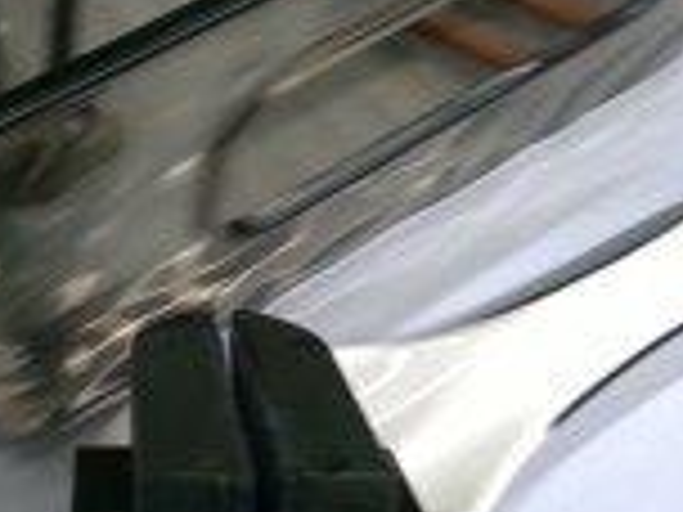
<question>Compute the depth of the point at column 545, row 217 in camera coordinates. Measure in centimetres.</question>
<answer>About 17.6 centimetres.</answer>
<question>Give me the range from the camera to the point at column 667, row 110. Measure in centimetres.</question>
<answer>About 19.3 centimetres.</answer>
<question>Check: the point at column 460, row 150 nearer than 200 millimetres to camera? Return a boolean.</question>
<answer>True</answer>
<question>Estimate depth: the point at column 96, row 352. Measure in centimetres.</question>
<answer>About 12.3 centimetres.</answer>
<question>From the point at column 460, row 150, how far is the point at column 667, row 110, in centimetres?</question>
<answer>About 5.6 centimetres.</answer>
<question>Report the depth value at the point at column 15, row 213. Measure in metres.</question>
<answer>About 0.087 metres.</answer>
